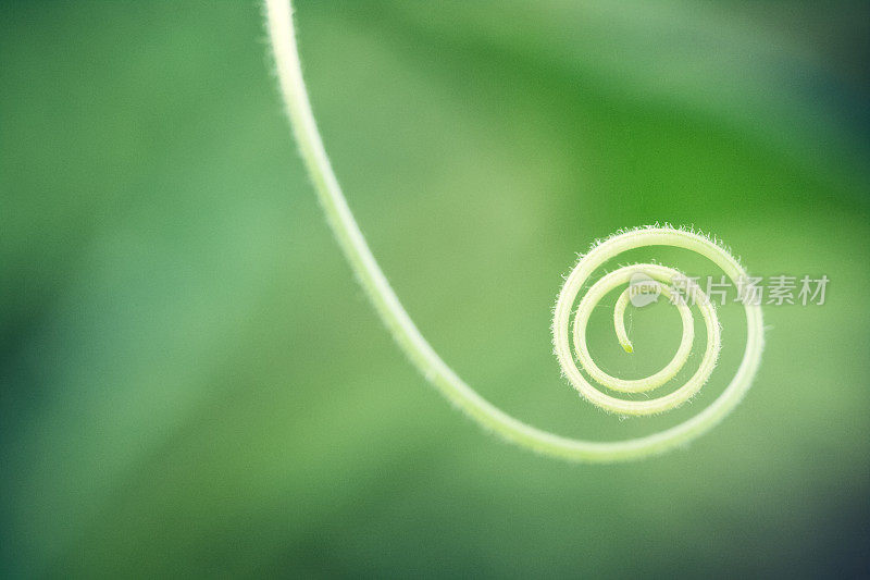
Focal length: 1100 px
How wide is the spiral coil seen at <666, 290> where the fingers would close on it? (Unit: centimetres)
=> It measures about 1.6 cm.
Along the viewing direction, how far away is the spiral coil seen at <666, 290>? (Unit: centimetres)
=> That's 9.0 cm.
